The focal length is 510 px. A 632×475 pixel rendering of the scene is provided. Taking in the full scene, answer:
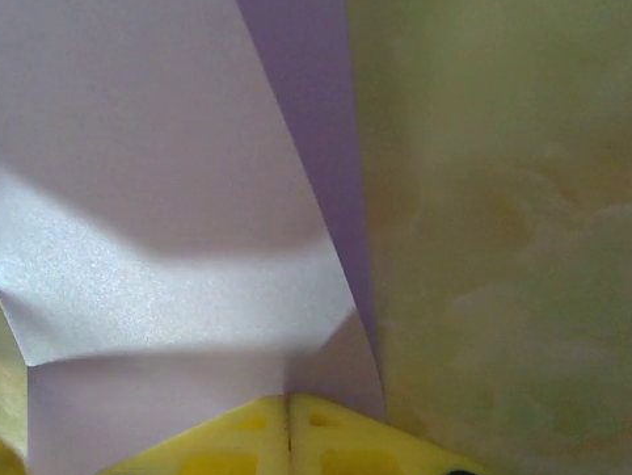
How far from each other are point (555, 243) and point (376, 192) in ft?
0.080

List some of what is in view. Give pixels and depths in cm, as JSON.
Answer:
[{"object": "paper", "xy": [118, 165], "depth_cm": 9.4}]

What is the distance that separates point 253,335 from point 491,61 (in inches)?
2.32

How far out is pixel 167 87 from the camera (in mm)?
83

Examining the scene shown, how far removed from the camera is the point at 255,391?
3.84 inches

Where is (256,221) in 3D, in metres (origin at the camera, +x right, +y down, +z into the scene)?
(-0.010, -0.003, 0.084)

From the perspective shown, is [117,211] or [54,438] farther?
[54,438]

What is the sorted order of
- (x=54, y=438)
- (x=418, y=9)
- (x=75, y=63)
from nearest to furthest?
(x=418, y=9)
(x=75, y=63)
(x=54, y=438)

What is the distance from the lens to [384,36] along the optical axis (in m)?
0.069

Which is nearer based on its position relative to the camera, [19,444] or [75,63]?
[75,63]

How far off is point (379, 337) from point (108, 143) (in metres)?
0.060

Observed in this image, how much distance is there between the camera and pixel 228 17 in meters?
0.074

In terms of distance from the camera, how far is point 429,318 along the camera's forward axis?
0.078 metres

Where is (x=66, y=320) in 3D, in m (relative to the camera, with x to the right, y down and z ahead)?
(-0.060, 0.020, 0.118)

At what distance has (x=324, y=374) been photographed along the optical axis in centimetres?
9.0

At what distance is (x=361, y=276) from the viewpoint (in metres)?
0.081

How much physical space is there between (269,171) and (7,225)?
0.077 meters

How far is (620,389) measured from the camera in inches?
2.72
